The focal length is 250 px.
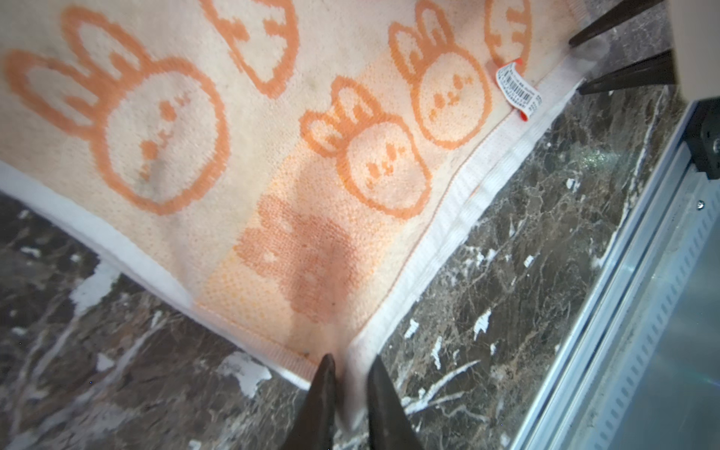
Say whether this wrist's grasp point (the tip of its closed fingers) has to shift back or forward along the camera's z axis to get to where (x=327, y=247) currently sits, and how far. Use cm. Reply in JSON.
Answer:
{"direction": "forward", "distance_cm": 2.3}

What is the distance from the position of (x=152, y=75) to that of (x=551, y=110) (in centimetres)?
21.8

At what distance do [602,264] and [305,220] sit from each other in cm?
25.6

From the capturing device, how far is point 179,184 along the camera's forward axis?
0.096 meters

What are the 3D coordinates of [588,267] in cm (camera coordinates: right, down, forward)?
(19.6, 3.3, 20.7)

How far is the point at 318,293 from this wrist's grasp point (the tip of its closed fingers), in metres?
0.034

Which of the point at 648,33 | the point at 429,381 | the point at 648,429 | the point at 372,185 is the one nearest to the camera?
the point at 372,185

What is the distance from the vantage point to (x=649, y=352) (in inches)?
9.83

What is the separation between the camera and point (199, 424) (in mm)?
113

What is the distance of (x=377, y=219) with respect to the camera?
0.403ft

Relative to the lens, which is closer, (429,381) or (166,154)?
(166,154)

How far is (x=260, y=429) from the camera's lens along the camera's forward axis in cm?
12.3

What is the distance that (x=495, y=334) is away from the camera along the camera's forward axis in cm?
17.5

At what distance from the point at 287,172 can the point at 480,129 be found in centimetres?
10.9

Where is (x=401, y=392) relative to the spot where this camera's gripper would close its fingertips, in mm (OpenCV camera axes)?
(32, 43, 57)

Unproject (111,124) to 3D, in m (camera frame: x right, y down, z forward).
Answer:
(-0.084, -0.033, 0.089)

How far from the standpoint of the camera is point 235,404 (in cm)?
11.7

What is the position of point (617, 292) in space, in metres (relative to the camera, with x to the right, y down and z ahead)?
(0.237, 0.056, 0.222)

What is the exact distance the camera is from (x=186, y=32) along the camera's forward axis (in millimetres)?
92

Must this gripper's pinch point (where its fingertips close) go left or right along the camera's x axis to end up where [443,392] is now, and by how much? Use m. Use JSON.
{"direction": "right", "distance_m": 0.062}

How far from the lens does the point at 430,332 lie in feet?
0.506

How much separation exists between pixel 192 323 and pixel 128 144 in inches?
2.75

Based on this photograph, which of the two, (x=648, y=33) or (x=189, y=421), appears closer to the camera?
(x=189, y=421)

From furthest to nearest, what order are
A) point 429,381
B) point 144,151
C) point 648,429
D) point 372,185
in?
1. point 648,429
2. point 429,381
3. point 372,185
4. point 144,151

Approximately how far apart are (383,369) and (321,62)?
0.116 meters

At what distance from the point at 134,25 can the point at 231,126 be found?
4.2cm

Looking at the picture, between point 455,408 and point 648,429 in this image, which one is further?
point 648,429
